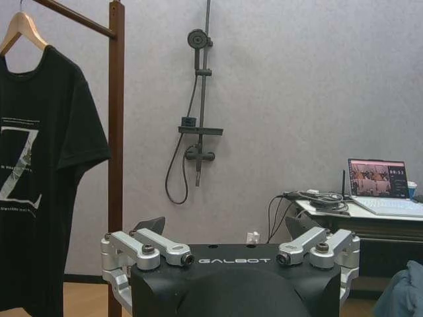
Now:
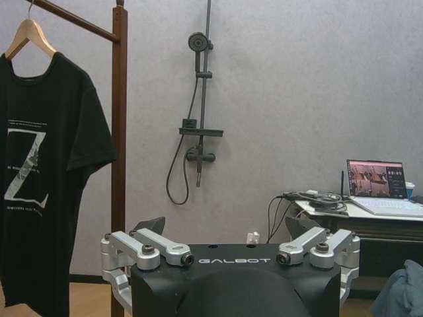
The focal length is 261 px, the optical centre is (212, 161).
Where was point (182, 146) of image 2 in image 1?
[181, 145]
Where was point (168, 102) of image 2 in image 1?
[167, 100]
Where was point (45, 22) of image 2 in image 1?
[42, 18]
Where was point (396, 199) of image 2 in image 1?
[398, 199]
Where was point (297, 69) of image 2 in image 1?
[298, 66]
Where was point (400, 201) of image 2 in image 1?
[402, 200]
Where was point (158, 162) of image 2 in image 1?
[157, 161]
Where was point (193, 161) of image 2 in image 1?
[192, 160]
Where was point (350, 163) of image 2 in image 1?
[352, 162]
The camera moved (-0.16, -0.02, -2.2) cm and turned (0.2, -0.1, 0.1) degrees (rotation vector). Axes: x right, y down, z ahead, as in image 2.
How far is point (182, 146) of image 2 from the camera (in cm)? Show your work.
In image 1: (181, 145)
Lens distortion: small
Without the rotation = (181, 145) rotated by (-0.2, 0.1, -0.1) degrees = (181, 146)
Shift in x = 181 - 182 = -1 px, too small to triangulate
Depth ≈ 173.2 cm
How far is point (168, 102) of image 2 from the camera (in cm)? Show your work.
In image 1: (167, 100)
Lens distortion: small
Without the rotation = (167, 100) rotated by (-0.2, 0.1, -0.1) degrees = (167, 101)
Shift in x = 167 - 168 = -1 px, too small to triangulate
Depth ≈ 171.4 cm
